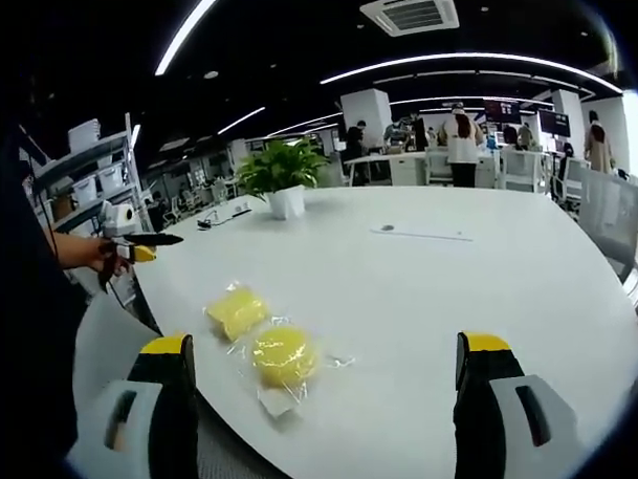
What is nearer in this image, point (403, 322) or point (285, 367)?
point (285, 367)

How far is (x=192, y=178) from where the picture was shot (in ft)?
17.515

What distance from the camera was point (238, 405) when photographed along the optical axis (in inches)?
8.18

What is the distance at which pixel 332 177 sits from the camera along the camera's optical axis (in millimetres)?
5884

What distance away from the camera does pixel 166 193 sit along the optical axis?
15.845 ft

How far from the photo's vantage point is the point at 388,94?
5387 millimetres

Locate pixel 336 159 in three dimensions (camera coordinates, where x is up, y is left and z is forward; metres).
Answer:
(2.204, -0.484, 5.821)

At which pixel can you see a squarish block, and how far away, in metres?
[237,310], 0.338 metres

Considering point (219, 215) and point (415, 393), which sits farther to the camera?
point (219, 215)

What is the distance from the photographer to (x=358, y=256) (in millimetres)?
511

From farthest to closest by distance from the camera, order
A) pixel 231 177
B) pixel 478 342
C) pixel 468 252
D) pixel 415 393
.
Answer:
1. pixel 231 177
2. pixel 468 252
3. pixel 415 393
4. pixel 478 342

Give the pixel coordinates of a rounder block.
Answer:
(284, 353)

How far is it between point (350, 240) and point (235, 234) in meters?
0.514

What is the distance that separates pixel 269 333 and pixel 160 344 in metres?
0.211

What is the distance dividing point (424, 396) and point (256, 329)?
27.8 cm

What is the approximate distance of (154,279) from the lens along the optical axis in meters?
0.614

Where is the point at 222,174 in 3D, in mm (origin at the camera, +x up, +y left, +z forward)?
(1898, 2830, 5845)

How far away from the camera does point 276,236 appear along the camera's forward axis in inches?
29.52

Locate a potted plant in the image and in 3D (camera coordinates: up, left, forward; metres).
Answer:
(281, 176), at (0.242, 0.146, 0.819)

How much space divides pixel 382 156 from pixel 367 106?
115.18 inches

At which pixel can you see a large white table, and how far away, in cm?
[491, 297], 27.5 cm
